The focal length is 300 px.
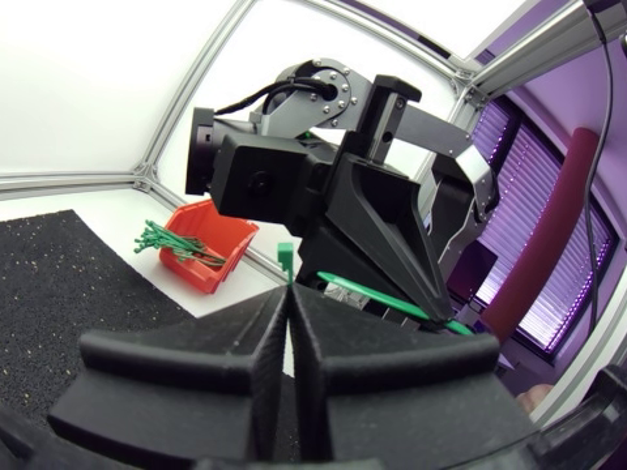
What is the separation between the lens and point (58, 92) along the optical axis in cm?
36.2

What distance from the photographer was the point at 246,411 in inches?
1.44

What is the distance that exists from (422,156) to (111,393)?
2.733 feet

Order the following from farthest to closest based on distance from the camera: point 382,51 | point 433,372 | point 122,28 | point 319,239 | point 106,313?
point 382,51 > point 122,28 > point 106,313 > point 319,239 > point 433,372

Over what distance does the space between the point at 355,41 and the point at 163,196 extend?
0.728 metres

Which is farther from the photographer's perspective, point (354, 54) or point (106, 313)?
point (354, 54)

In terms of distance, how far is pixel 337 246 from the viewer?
14.3 cm

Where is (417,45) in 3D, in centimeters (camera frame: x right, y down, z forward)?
(30.4, -52.1, 66.9)

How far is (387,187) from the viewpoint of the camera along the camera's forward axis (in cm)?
14.9

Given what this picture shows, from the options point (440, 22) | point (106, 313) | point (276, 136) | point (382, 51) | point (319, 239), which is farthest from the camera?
point (382, 51)

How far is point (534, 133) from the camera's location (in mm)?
2184

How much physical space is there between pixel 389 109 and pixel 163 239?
0.429 metres

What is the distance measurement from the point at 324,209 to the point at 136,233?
575mm

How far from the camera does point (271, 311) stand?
74 millimetres

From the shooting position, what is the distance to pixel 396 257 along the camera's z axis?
0.117 metres

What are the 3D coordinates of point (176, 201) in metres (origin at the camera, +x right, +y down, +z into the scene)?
(-0.400, -0.094, 0.801)

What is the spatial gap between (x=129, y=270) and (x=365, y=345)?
51.2cm

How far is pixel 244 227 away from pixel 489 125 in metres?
2.614

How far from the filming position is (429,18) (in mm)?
541

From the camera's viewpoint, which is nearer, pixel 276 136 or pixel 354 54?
pixel 276 136

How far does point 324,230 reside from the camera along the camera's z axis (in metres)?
0.151

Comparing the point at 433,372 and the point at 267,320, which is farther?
the point at 267,320

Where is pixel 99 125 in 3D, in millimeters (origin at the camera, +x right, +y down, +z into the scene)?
(-508, -255, 538)
